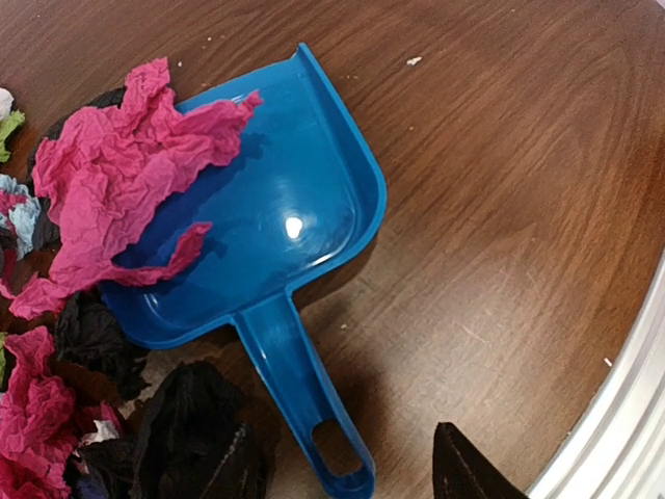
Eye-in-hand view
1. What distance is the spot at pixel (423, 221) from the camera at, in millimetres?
around 144 mm
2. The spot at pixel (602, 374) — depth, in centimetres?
around 13.5 cm
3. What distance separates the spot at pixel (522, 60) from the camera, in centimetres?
around 16.5 cm
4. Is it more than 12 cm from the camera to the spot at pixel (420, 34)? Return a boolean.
true
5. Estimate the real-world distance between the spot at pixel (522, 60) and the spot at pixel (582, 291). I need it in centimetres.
around 13.6 cm
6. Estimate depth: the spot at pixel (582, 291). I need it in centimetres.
around 14.2 cm
